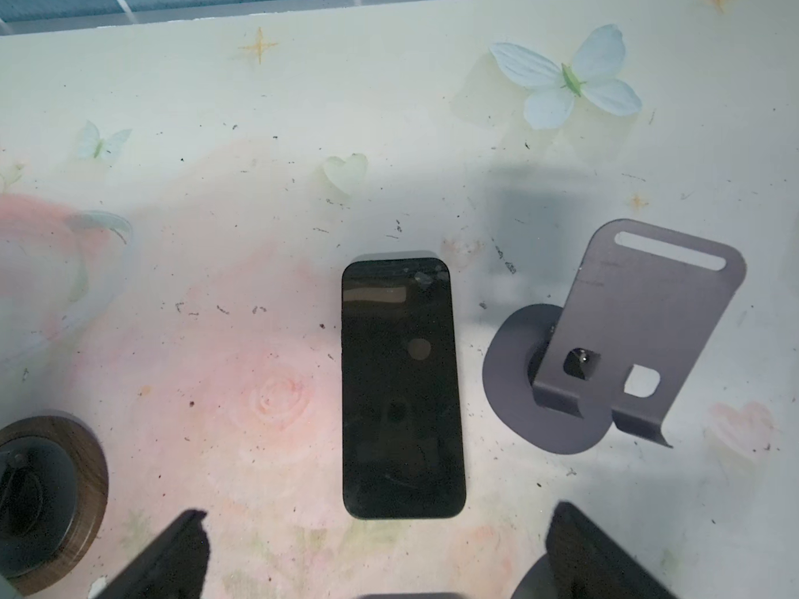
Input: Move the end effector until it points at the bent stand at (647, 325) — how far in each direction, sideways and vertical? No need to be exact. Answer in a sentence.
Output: Pointing the fingers straight at the bent stand calls for a shift of 12 cm to the right and 0 cm up.
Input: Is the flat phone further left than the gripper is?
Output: No.
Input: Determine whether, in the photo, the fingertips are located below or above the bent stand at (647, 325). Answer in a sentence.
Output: In the photo, the fingertips are below the bent stand at (647, 325).
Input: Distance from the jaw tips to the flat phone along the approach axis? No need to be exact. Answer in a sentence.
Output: The approach depth from the fingertips to the flat phone is about 13 cm.
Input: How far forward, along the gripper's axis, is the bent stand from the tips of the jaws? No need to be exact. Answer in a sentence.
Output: Ignoring sideways offset, the bent stand is ahead of the fingertips along the approach axis by 9 cm.
